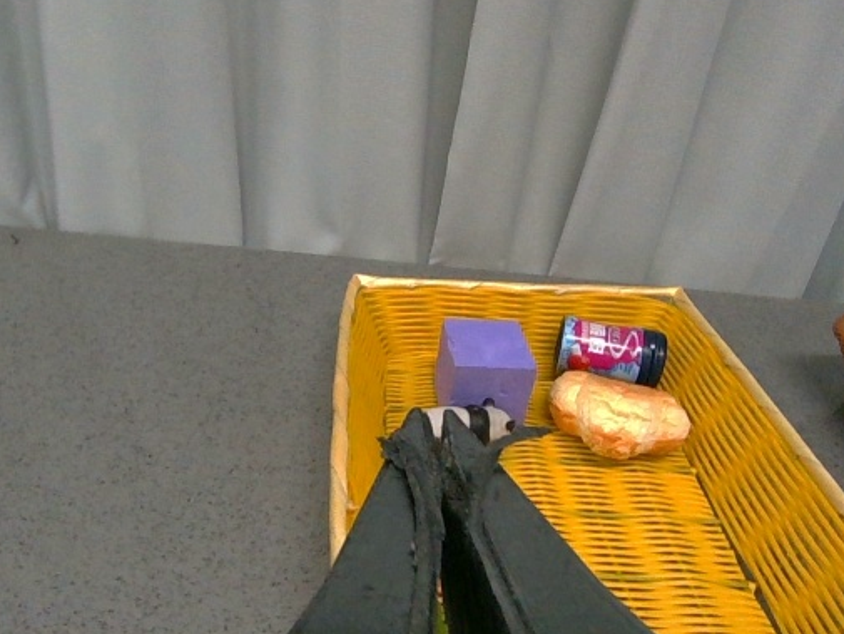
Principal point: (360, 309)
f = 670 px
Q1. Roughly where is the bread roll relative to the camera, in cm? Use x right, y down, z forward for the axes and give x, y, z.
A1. (17.5, 7.5, 44.4)

